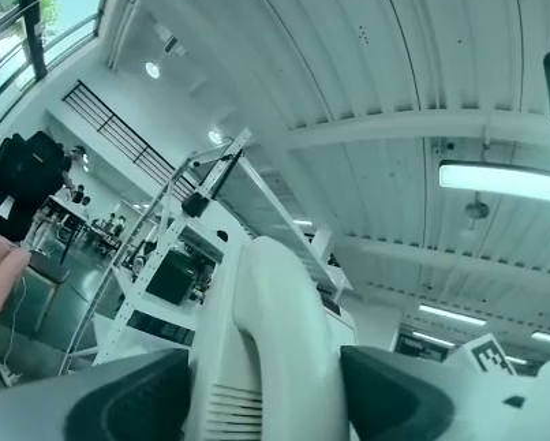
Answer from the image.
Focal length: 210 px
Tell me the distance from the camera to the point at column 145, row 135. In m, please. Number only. 5.74
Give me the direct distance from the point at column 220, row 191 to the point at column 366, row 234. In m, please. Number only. 2.33
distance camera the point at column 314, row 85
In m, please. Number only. 1.56
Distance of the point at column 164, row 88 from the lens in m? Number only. 5.77
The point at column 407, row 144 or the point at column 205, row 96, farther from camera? point at column 205, row 96
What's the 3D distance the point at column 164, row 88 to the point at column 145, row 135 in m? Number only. 1.77
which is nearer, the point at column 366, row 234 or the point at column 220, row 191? point at column 220, row 191
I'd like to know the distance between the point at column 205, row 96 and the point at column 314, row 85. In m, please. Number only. 5.47
